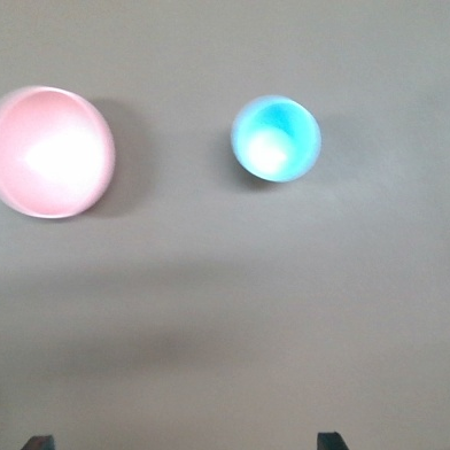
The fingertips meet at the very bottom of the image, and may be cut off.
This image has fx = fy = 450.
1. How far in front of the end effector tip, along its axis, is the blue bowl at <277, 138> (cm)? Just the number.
34.9
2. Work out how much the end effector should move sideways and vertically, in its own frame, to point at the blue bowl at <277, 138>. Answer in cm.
8.0 to the right, then 17.4 up
